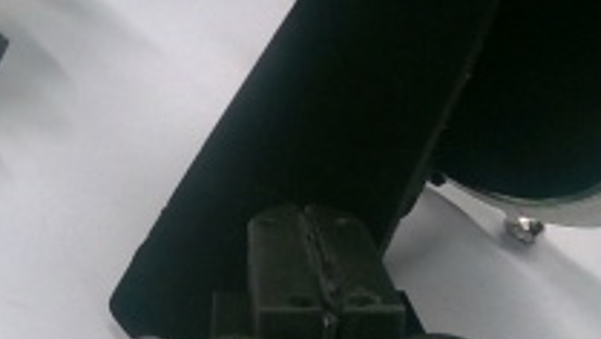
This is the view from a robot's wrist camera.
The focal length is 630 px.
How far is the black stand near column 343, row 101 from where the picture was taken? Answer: Close to 14.8cm.
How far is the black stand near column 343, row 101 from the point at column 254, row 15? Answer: Estimated: 16.7cm.
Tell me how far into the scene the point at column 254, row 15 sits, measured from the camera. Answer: It's about 30.2cm away.
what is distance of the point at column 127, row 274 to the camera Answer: 16.6cm.
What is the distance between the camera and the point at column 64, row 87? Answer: Roughly 25.4cm from the viewpoint.
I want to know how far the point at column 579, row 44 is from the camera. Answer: It's about 14.9cm away.
